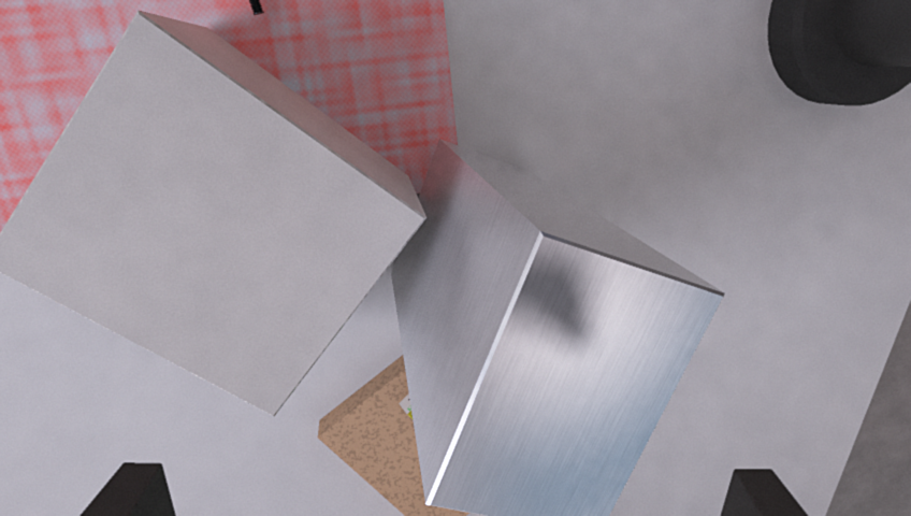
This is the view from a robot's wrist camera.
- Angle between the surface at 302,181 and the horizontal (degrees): 0
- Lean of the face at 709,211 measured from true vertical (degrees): 90
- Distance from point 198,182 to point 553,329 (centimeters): 13.2
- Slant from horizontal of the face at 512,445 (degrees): 0
